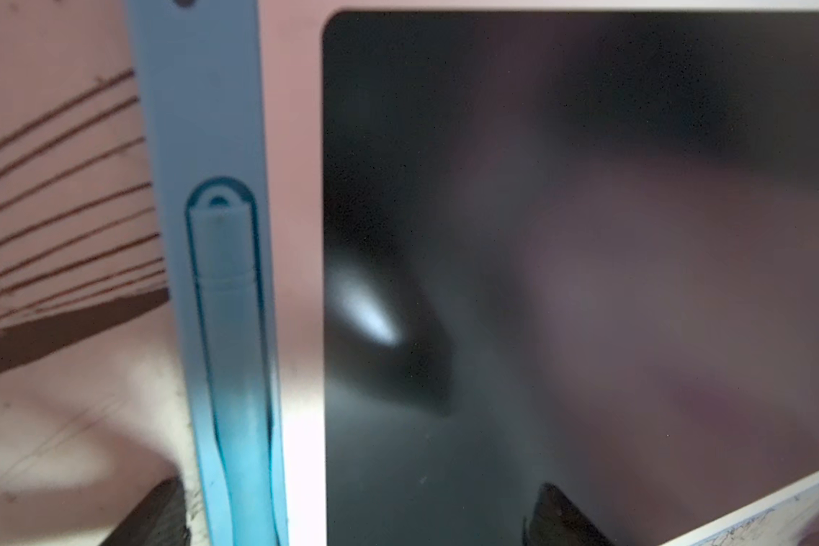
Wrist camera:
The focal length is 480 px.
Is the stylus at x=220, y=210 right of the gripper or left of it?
My answer: left.
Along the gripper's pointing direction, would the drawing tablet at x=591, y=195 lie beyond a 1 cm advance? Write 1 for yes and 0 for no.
1
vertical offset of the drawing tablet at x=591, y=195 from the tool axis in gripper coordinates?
It's 5.4 cm up in the gripper's frame.
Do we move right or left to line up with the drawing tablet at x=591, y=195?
Right, as far as I can tell.
